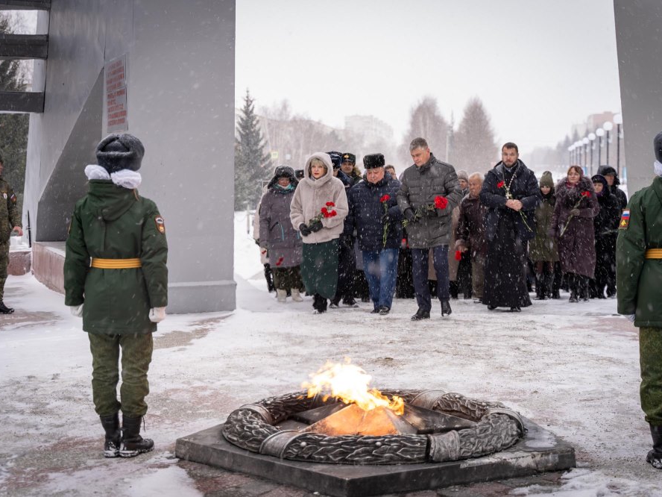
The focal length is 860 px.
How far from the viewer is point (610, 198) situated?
40.4 ft

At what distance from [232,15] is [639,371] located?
21.4 ft

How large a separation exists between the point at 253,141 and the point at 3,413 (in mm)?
50509

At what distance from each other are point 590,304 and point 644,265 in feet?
23.3

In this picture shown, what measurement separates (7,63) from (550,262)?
103 feet

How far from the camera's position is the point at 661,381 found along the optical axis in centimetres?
449

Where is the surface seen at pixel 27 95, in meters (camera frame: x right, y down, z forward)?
(-5.55, -2.79, 15.87)

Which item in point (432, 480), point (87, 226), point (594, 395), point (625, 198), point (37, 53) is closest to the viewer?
point (432, 480)

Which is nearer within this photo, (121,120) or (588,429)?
(588,429)

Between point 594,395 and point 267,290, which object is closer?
point 594,395

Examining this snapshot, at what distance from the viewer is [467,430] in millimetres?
4390

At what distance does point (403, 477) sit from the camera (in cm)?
401

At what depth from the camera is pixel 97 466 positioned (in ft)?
14.8

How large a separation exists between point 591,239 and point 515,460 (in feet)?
25.9

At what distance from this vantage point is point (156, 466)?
14.8 ft

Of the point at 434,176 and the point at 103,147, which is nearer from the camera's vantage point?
the point at 103,147

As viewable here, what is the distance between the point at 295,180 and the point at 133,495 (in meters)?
8.47

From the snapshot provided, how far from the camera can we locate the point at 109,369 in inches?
189

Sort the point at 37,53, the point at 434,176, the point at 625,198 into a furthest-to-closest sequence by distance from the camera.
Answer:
the point at 37,53, the point at 625,198, the point at 434,176

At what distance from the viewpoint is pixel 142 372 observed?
4.83m

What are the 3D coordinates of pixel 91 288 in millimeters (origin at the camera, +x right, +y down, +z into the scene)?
(-1326, 221, 4786)

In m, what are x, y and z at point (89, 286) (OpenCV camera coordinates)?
(-1.34, 0.21, 4.81)

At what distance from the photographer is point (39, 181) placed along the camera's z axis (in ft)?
52.1
